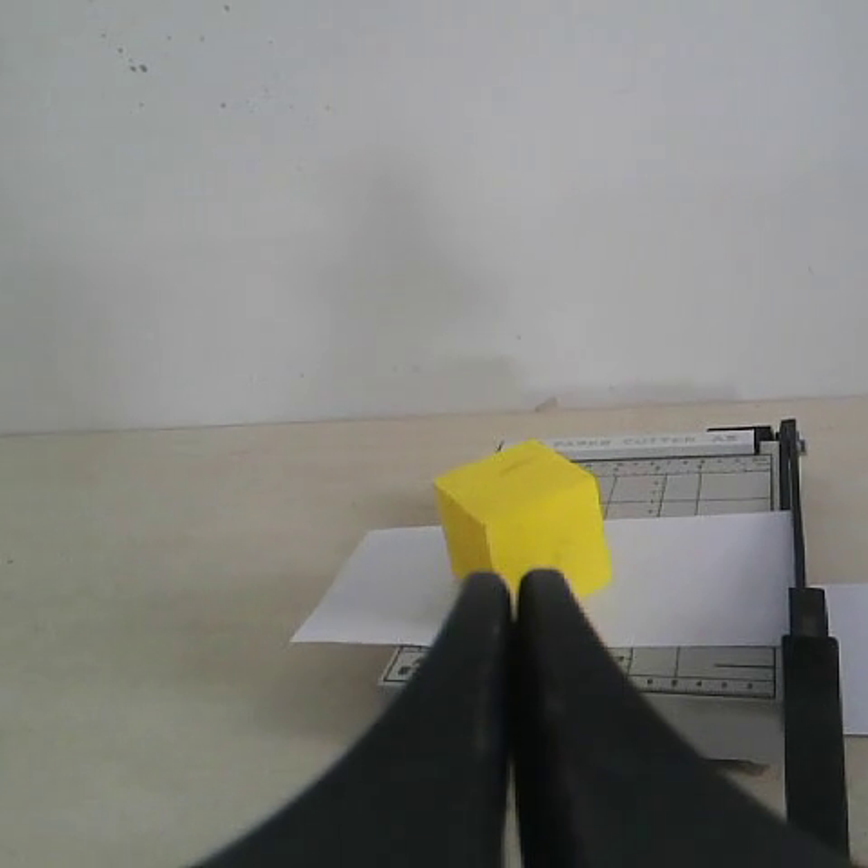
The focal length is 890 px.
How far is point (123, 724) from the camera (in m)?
0.468
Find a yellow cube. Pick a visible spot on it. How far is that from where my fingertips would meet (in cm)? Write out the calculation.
Where the fingertips would meet: at (513, 632), depth ≈ 12.0 cm
Yellow cube: at (518, 507), depth ≈ 41.0 cm
Forward = object depth − fingertip depth = 41.0 − 12.0 = 29.0 cm
Right of the fingertips ≈ 0.1 cm
Down from the fingertips ≈ 2.0 cm
Distance = √(forward² + right² + down²) = √(29.0² + 0.1² + 2.0²) = 29.1 cm
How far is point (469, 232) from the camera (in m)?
0.697
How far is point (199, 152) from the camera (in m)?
0.721
